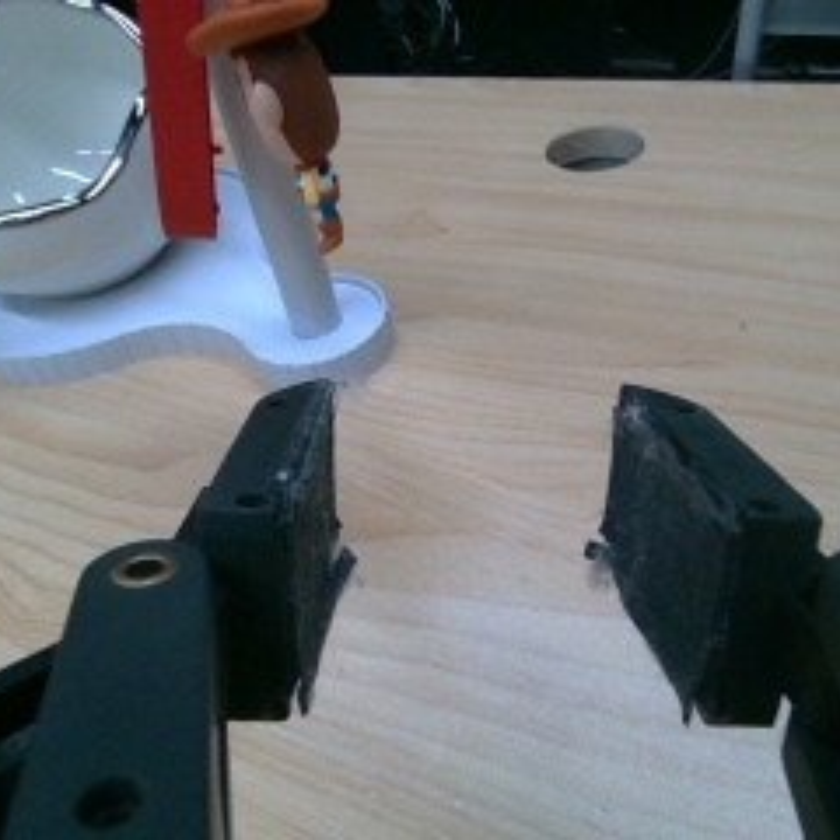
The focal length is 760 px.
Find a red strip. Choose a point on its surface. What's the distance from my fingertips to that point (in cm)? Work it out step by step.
Where the fingertips would meet: pixel (471, 463), depth: about 11.2 cm
Red strip: pixel (180, 113), depth: about 21.5 cm
Ahead = object depth - fingertip depth = 21.5 - 11.2 = 10.3 cm
Right of the fingertips: about -7.4 cm
Down from the fingertips: about -9.3 cm
Straight-line distance = sqrt(ahead^2 + right^2 + down^2) = sqrt(10.3^2 + (-7.4)^2 + (-9.3)^2) = 15.7 cm
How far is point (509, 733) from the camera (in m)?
0.185
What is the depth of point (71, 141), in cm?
37.1
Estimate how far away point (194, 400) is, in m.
0.298
